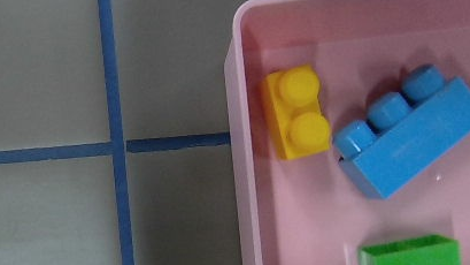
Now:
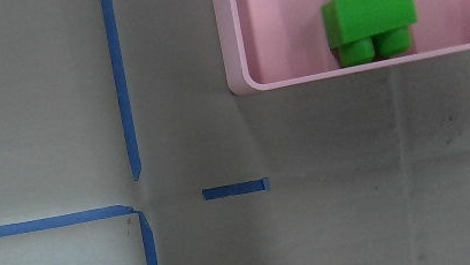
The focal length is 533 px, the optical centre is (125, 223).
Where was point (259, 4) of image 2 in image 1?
[290, 236]
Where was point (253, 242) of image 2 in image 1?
out of view
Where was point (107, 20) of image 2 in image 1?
[123, 236]
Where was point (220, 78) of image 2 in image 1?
out of view
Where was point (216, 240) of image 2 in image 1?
out of view
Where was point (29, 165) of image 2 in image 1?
out of view
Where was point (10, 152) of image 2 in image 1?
out of view
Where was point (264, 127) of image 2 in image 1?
out of view
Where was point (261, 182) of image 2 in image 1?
out of view
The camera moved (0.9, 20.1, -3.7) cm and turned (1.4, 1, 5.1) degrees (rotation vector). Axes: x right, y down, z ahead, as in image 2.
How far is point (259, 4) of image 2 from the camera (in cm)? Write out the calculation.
Same point in image 1: (290, 236)
Lens distortion: small
Corrected for the turn = (290, 236) rotated by (-1.4, -1, -5.1) degrees = (281, 235)
Parallax in y = 235 - 4 = 231 px
Pixels from centre = 235 - 223 = 12 px
Depth = (focal length * move down - pixels from centre * move ahead) / parallax = (533 * 20.1 - 12 * (-3.7)) / 231 = (10713.3 - (-44.4)) / 231 = 10757.7 / 231 = 46.6 cm
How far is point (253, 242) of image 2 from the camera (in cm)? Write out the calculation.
Same point in image 1: out of view, so can't triangulate
Depth by eye ≈ 49.0 cm
